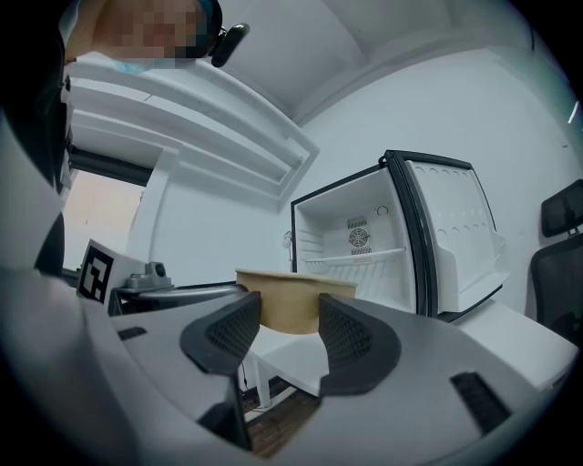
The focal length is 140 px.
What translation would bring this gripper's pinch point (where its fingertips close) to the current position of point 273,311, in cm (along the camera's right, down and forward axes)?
(-0.9, 1.7, 0.0)

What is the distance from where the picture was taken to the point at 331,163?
953 mm

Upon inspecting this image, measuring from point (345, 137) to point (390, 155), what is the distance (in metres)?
0.781

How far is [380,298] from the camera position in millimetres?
463

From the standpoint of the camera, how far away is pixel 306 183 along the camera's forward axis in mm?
1095

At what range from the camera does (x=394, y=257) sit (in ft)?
1.515

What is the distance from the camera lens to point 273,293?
0.110 metres

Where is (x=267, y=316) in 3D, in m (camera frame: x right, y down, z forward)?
(-0.022, 0.075, 0.107)

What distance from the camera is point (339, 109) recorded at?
0.993m

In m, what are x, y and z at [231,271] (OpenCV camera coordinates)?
(-0.408, 0.282, 0.865)

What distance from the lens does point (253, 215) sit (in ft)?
3.598

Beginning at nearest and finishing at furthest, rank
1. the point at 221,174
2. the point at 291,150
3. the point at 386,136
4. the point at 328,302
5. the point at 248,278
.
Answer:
the point at 328,302 → the point at 248,278 → the point at 386,136 → the point at 221,174 → the point at 291,150

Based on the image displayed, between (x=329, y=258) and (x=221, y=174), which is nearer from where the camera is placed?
(x=329, y=258)

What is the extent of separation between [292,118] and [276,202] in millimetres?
1190

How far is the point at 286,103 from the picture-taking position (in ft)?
4.907

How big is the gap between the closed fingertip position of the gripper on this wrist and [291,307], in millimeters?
13

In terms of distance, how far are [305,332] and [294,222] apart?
48.6 centimetres

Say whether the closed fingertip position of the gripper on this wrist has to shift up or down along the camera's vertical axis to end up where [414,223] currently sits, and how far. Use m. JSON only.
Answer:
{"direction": "up", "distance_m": 0.068}

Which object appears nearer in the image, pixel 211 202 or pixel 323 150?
pixel 211 202

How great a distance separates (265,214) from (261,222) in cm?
9.0

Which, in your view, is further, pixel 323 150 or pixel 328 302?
pixel 323 150

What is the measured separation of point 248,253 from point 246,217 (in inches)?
10.94

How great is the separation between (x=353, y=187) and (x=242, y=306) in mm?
489

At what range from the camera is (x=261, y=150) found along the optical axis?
1.130m

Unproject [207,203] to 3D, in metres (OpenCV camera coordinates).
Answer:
(-0.586, -0.184, 0.854)

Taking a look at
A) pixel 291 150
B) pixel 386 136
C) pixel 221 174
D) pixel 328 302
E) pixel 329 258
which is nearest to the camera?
pixel 328 302

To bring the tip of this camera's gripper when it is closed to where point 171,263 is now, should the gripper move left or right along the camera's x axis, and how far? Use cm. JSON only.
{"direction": "left", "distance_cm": 67.5}
